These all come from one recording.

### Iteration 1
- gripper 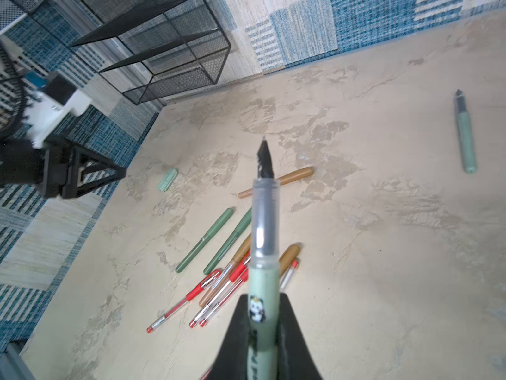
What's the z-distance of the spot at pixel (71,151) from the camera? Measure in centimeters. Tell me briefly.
About 30.8 cm from the camera.
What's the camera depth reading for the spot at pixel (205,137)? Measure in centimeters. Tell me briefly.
Estimated at 54.6 cm.

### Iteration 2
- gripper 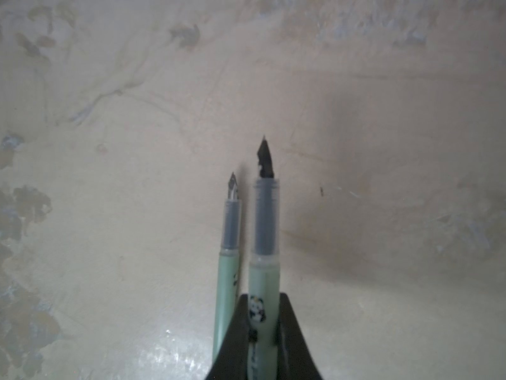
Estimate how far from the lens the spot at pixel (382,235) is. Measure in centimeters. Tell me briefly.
Looks like 11.5 cm.
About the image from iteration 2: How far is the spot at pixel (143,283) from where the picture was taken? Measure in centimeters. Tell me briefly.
14.6 cm, roughly.
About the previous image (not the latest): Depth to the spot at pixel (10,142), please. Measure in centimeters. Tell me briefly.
27.4 cm.
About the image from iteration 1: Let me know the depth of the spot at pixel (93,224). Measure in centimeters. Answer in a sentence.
Its depth is about 66.7 cm.
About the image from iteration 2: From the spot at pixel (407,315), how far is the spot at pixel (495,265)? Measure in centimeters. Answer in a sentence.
My estimate is 4.9 cm.
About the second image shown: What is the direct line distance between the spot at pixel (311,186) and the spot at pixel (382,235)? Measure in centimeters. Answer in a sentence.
I get 4.6 cm.
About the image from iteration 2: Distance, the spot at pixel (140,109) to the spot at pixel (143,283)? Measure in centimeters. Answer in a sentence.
My estimate is 11.1 cm.
